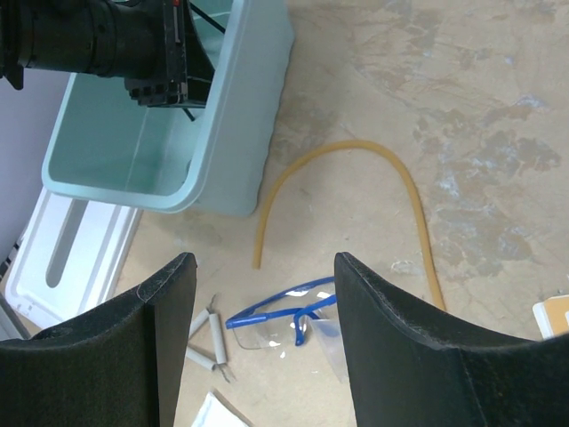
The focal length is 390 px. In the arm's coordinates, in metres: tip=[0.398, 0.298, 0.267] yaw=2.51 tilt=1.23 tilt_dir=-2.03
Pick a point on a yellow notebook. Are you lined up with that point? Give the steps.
Yellow notebook: pixel (566, 313)
Where the gripper would land if lowered vertically: (383, 304)
Error right in the image ≈ 0.140 m
Error up in the image ≈ -0.012 m
Image right, in the arm's axes = (cos(yaw), sin(yaw)) = (cos(2.51), sin(2.51)) = (-0.807, 0.590)
Image up, in the arm's axes = (-sin(yaw), cos(yaw)) = (-0.590, -0.807)
Move = error right × image right + error up × image up = 0.140 × (-0.807, 0.590) + (-0.012) × (-0.590, -0.807) = (-0.106, 0.092) m
New position = tip + move = (0.398, 0.298) + (-0.106, 0.092) = (0.292, 0.390) m
Length of the move = √((-0.106)² + 0.092²) = 0.140 m
Lined up (within 0.02 m)? 0.140 ≥ 0.02, so no
